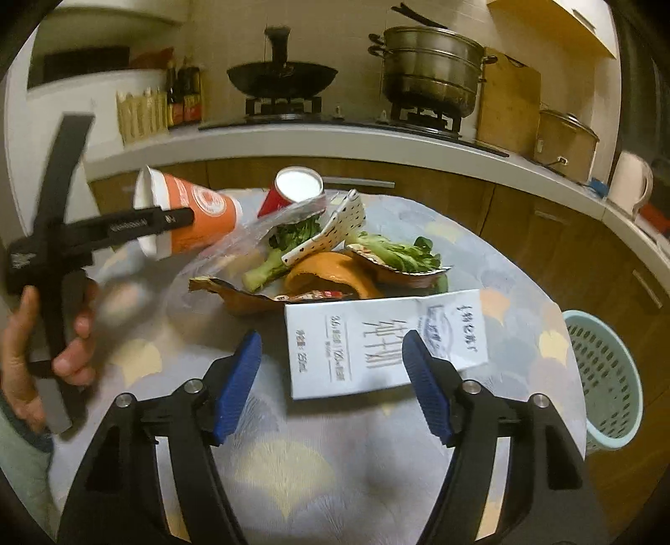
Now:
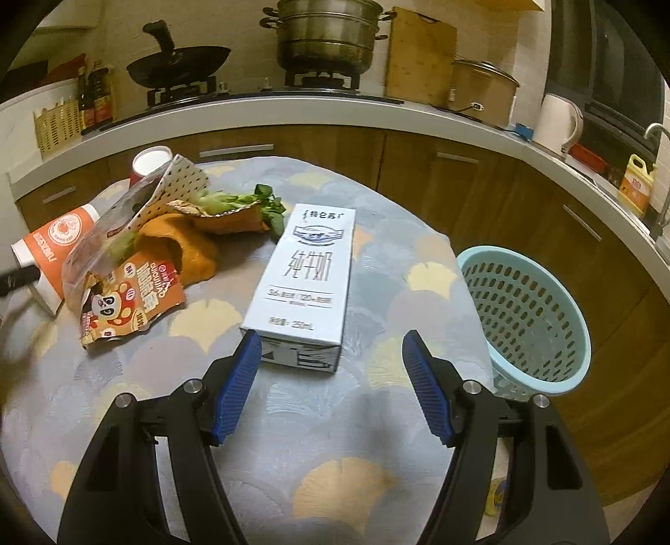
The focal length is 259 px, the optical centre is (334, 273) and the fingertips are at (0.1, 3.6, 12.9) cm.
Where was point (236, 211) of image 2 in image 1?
[429, 272]
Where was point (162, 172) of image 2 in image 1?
[325, 203]
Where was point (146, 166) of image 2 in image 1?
[292, 189]
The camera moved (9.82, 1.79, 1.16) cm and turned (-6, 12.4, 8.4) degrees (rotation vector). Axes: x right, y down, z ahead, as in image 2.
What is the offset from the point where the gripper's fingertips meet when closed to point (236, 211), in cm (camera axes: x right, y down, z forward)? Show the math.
Match in image 1: (429, 272)
Lens distortion: too large to triangulate
Depth ~ 17.5 cm
Right of the camera ~ -7.1 cm
Down from the camera ~ -4.5 cm
Offset = (right, down, depth) - fingertips = (-7.1, -4.5, 17.5) - (0.1, 3.6, 12.9) = (-7.2, -8.1, 4.6) cm
If I closed now, would that point be between the fingertips? no
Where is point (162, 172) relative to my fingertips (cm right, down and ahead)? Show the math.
Match in image 1: (325, 203)
Lens distortion: too large to triangulate
Depth ~ 18.2 cm
Right of the camera ~ -15.5 cm
Down from the camera ~ -9.1 cm
Offset = (right, down, depth) - fingertips = (-15.5, -9.1, 18.2) - (0.1, 3.6, 12.9) = (-15.6, -12.7, 5.3) cm
If I closed now, would that point be between the fingertips? no
